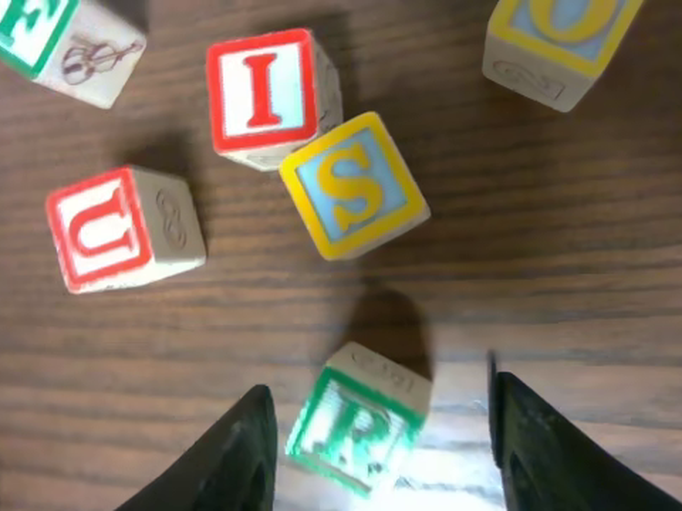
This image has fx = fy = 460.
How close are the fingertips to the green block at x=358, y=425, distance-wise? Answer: 26 mm
